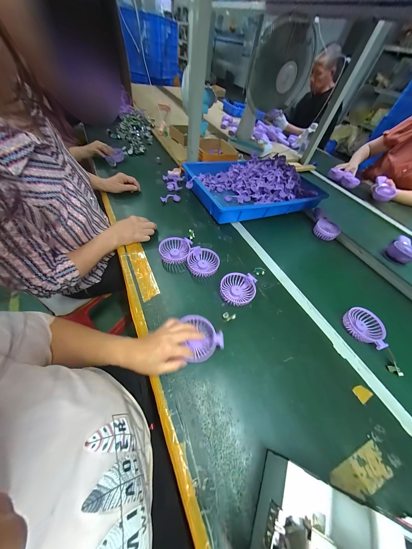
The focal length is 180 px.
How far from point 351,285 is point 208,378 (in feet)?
2.33

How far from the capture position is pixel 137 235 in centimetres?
53.6

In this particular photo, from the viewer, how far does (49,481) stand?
17.2cm

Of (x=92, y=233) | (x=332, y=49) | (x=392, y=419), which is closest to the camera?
(x=392, y=419)

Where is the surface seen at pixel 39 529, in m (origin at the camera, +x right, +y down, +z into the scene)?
(-0.139, 0.213, 0.150)

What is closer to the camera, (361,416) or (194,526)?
(194,526)

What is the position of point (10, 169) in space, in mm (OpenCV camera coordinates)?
(-324, -175, 298)

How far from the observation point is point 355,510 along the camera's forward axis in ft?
0.70

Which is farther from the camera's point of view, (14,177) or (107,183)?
(107,183)

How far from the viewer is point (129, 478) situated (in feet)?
0.72

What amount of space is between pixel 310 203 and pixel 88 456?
0.94 m

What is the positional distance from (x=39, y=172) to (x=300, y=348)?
0.65 m

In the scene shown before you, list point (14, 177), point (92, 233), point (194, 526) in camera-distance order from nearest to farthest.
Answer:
point (194, 526), point (14, 177), point (92, 233)

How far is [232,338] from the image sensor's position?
1.349 ft

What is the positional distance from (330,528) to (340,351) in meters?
0.29

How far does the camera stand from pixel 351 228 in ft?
3.26

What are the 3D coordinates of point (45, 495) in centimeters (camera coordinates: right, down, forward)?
(-14.7, 20.3, 16.5)

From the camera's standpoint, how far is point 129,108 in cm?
110.3

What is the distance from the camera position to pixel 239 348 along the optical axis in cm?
40.3

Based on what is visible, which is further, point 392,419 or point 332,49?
point 332,49

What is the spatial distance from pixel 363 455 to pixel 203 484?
10.86 inches

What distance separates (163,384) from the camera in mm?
344

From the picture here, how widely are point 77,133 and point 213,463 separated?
4.831 ft
